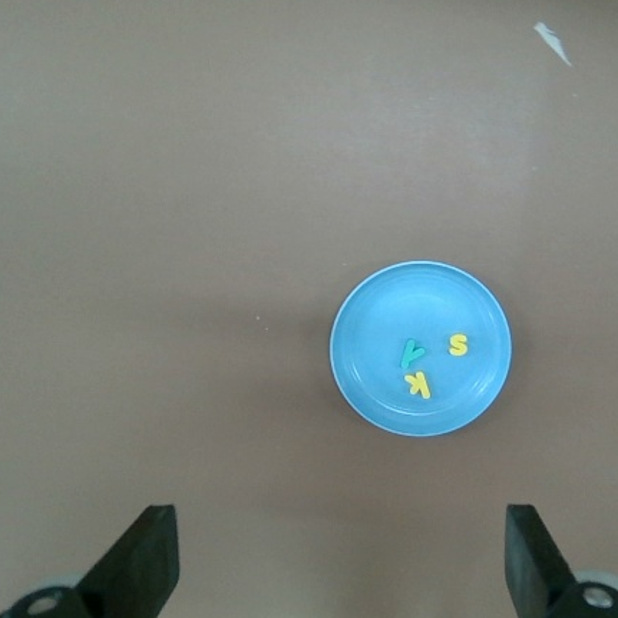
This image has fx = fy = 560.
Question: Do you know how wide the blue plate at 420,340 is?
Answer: Approx. 19.7 cm.

